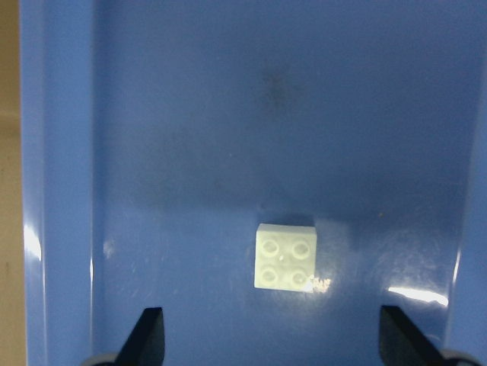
In the gripper's camera frame, the direction toward the block is up.
The approach-axis offset between the TCP and the block is 3.5 cm.
Relative to the jaws, the side-to-side position of the block is 0.9 cm to the right.
